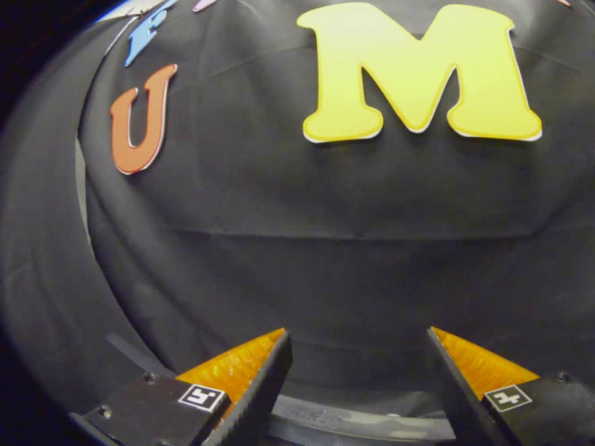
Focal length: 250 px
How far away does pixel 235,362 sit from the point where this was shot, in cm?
I'd say 10.7cm.

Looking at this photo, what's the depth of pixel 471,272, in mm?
Looks like 304mm.

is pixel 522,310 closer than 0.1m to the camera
No

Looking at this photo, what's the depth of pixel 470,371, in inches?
It's 2.9in away.

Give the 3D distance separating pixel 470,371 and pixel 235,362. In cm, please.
approx 11.4cm

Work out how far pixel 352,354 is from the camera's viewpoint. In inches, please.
16.2in.

